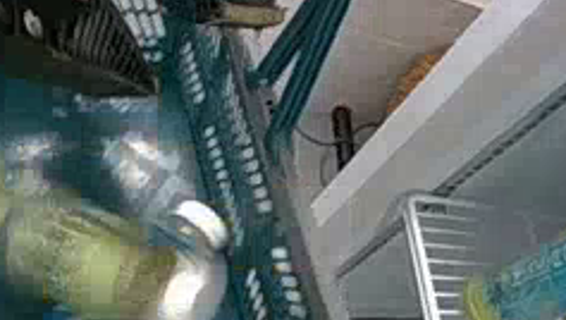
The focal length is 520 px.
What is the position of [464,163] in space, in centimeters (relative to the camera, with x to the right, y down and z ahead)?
(17.5, 0.4, 48.9)

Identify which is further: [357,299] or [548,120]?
[357,299]

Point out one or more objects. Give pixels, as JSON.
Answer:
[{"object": "green white-capped bottle", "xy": [70, 259]}]

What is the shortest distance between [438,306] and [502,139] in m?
0.167

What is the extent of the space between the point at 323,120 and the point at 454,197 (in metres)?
1.112

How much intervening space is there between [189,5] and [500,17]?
253mm

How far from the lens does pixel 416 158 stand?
475 millimetres

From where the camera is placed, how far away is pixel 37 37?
138mm

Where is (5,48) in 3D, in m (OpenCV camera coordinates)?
(-0.067, -0.027, 0.135)

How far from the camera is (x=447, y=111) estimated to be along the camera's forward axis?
417 millimetres

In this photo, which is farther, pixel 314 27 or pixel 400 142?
pixel 400 142

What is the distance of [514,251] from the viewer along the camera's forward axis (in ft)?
1.836

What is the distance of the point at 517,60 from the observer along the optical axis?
1.223 feet

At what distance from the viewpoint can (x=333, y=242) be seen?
617mm

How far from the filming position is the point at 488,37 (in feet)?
1.215

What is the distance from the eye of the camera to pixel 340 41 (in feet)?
4.542

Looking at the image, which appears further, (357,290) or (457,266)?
(357,290)

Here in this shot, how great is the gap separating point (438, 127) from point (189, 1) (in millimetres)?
292
